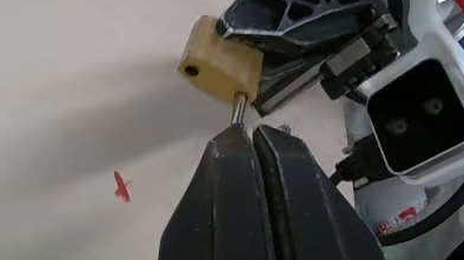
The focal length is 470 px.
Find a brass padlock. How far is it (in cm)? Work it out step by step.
Position in the image: (223, 67)
Opposite edges: (187, 43), (259, 79)
Size in pixels = √((259 - 187)² + (79 - 43)²) = 80 px
Actual size ≈ 2.3 cm
Distance = focal length · actual size / size in pixels = 470 · 2.3 / 80 = 13.5 cm
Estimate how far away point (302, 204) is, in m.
0.067
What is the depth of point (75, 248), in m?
0.184
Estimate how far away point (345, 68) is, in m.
0.178
